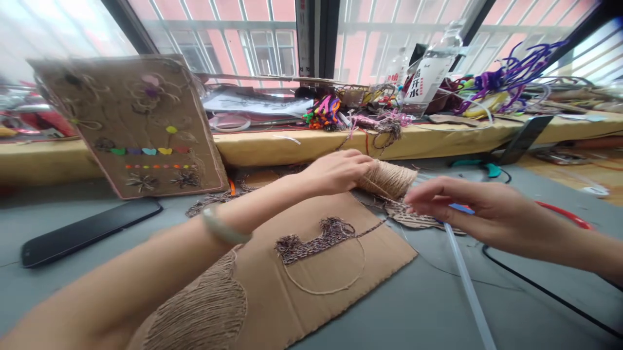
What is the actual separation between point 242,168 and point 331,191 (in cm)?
29.7

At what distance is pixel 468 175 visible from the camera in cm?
39.6

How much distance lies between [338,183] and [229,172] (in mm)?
324

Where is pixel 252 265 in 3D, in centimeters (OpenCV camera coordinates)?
(-7.8, 15.7, 20.1)

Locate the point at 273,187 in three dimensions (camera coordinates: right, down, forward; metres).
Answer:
(-0.043, 0.019, 0.176)

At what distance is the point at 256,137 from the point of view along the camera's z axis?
0.321m

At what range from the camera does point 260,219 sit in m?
0.157

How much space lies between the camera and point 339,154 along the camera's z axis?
0.239 meters

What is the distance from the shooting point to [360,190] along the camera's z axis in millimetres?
319

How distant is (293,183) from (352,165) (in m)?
0.091

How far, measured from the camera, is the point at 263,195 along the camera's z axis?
16.6 cm

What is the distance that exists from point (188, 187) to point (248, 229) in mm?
255

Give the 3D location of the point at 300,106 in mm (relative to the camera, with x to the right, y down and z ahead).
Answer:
(-28, -231, 386)

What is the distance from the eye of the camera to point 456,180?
0.123 metres

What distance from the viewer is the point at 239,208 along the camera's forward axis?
0.153 meters

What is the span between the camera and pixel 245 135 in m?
0.327
